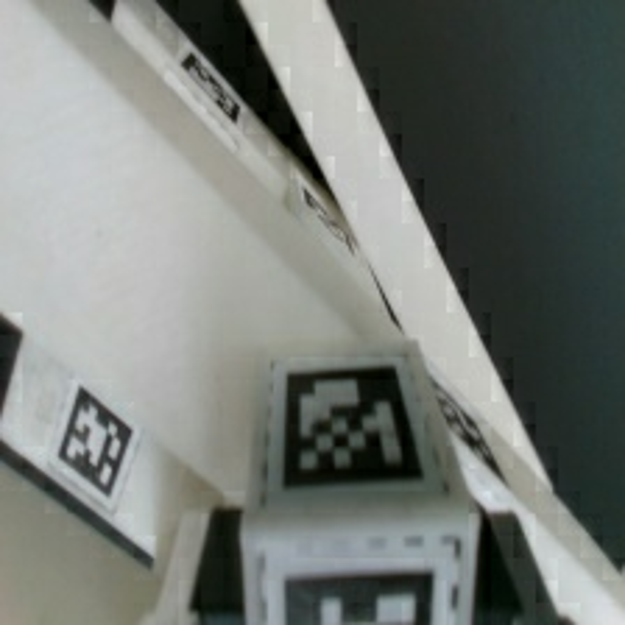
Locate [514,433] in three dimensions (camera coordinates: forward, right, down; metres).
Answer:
(0.169, 0.075, 0.027)

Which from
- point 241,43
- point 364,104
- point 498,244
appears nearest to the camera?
point 364,104

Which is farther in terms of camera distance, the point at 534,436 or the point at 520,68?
the point at 534,436

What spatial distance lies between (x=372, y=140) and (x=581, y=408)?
13.1cm

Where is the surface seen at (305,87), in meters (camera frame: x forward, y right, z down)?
(0.141, -0.004, -0.039)

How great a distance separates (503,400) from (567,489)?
70 mm

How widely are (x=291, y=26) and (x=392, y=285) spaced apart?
59mm

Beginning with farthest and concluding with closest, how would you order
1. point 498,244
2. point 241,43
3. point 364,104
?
point 498,244 → point 241,43 → point 364,104

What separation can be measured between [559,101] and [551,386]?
0.231 ft

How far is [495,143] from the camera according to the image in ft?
0.587

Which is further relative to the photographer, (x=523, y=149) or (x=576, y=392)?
(x=576, y=392)

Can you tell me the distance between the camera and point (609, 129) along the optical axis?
0.594 feet

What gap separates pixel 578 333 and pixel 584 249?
2.1 cm

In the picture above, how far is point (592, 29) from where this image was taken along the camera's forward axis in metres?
0.174

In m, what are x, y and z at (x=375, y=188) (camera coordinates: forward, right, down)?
(0.148, 0.020, -0.023)

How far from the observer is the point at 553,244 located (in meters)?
0.188

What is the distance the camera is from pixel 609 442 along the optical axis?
0.207m

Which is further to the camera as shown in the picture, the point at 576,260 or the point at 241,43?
the point at 576,260

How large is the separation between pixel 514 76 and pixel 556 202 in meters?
0.036

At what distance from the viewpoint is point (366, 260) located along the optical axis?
155 millimetres

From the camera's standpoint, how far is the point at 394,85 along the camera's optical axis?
17.2 cm

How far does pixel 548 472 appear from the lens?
0.679ft

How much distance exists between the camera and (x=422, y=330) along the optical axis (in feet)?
0.518
